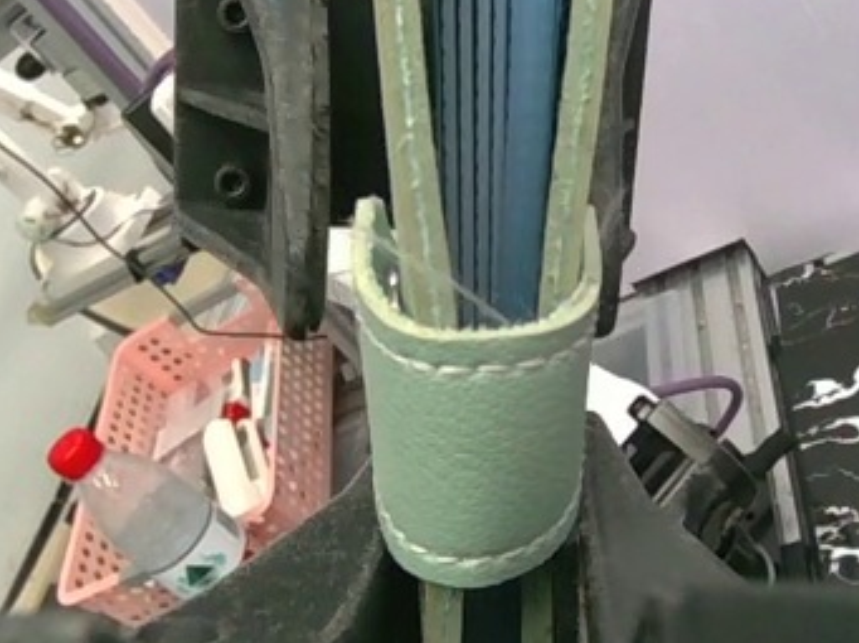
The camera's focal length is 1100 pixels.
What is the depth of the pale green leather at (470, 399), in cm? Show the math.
Physical size ≈ 1.7 cm
Edges: (369, 390), (582, 409)
Size in the image = √((582 - 369)² + (409 - 390)²) = 214 px
Distance = focal length × physical size / size in the image = 1100 × 1.7 / 214 = 8.7 cm
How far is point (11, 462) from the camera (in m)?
2.577
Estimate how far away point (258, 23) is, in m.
0.160
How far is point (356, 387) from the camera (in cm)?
100.5
